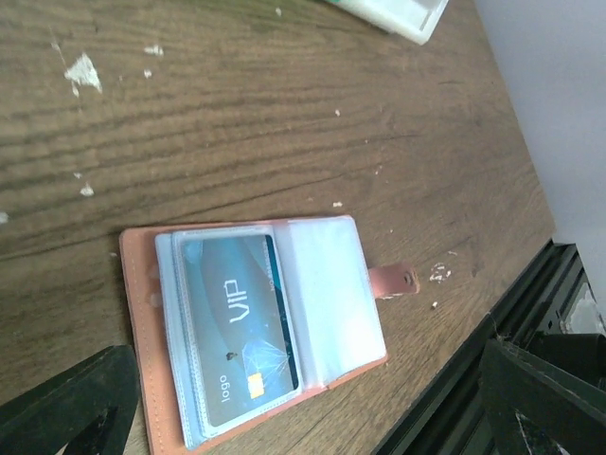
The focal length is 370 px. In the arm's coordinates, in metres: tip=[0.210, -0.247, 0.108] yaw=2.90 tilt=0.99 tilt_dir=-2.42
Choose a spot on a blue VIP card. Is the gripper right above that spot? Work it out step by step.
Blue VIP card: pixel (232, 293)
Going straight down, the gripper lands at: (173, 361)
Offset right in the picture: about 0.026 m
Offset up in the picture: about 0.032 m
Picture right, in the arm's axes = (cos(yaw), sin(yaw)) = (cos(2.90), sin(2.90)) = (-0.971, 0.239)
Picture up, in the arm's axes = (-sin(yaw), cos(yaw)) = (-0.239, -0.971)
Move = offset right * picture right + offset up * picture up = 0.026 * (-0.971, 0.239) + 0.032 * (-0.239, -0.971) = (-0.033, -0.025) m
Goal = tip + move = (0.210, -0.247) + (-0.033, -0.025) = (0.177, -0.272) m
Distance to move = sqrt((-0.033)^2 + (-0.025)^2) = 0.041 m
Lined up (within 0.02 m)? 0.041 >= 0.02, so no
